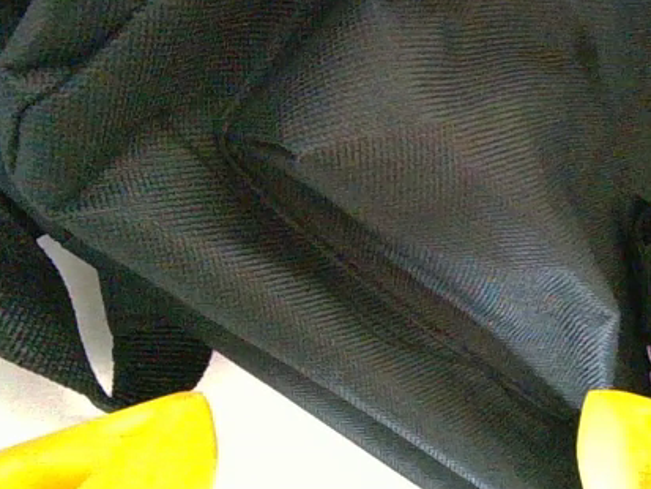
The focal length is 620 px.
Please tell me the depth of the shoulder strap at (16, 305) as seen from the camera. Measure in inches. 5.1 inches
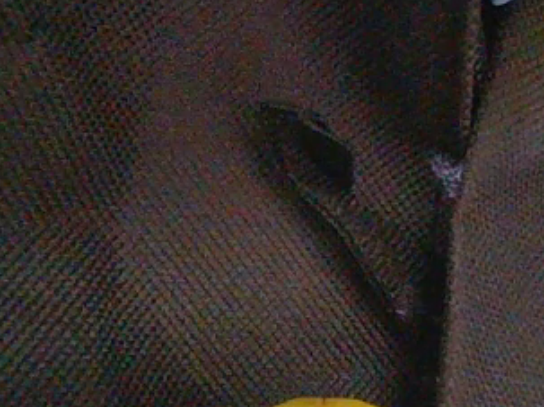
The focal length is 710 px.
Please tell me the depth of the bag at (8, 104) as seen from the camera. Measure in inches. 3.4 inches
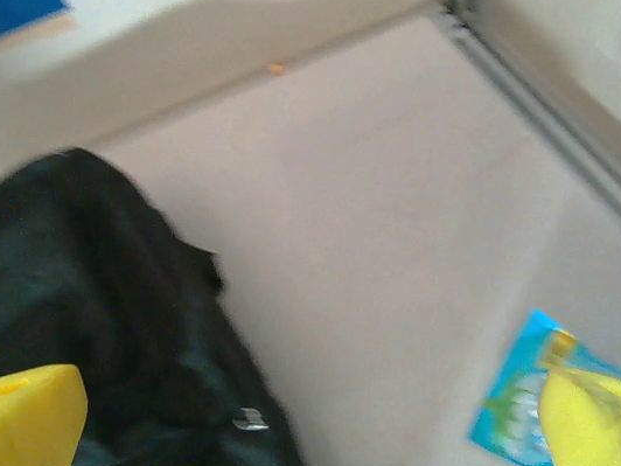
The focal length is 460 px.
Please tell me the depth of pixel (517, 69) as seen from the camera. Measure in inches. 17.4 inches
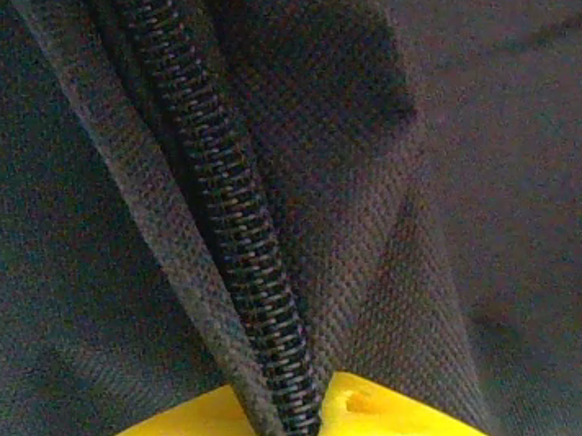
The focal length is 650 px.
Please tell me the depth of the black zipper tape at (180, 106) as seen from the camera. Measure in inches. 3.1 inches
